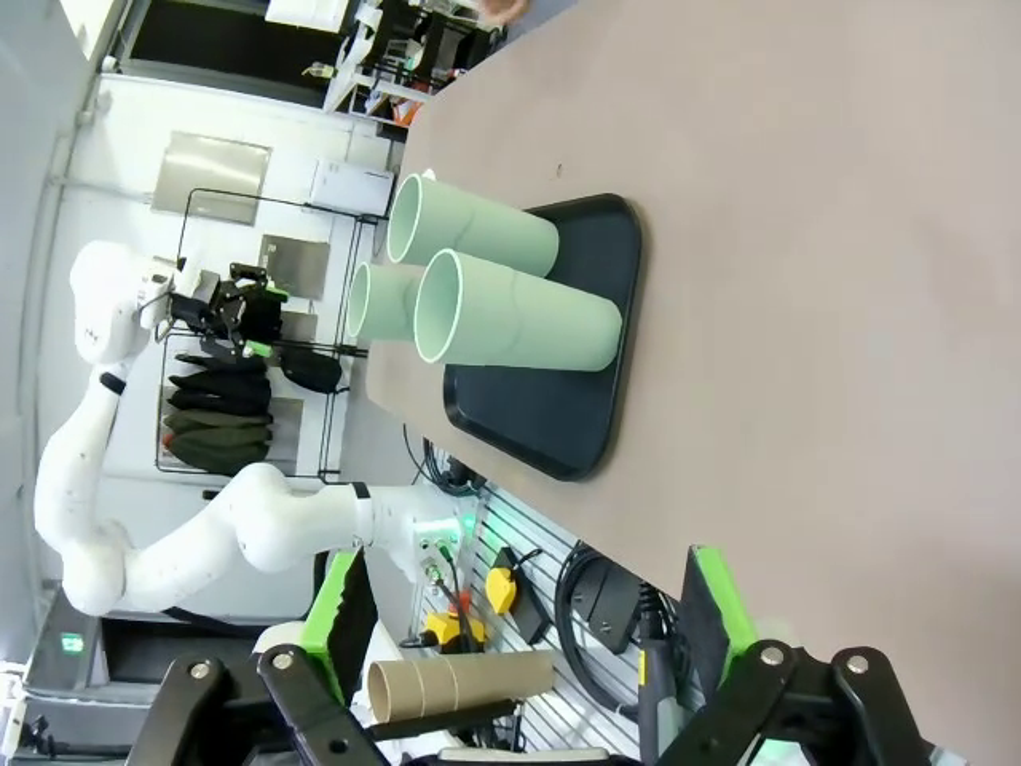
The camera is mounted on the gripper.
Question: I need the width of the cup seen at (484, 315). [m] Format: JSON
Answer: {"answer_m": 0.072}

Question: Which is closer to where the photo was taken from, the tray or the cup seen at (484, 315)? Format: JSON
Answer: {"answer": "cup"}

Question: How long is the cup seen at (484, 315) physically? [m] Format: JSON
Answer: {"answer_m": 0.169}

Question: Distance, the cup seen at (484, 315) to the tray seen at (551, 418)? [m] Format: JSON
Answer: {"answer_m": 0.188}

Question: the depth at the cardboard tube seen at (437, 685)? [m] Format: JSON
Answer: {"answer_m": 0.659}

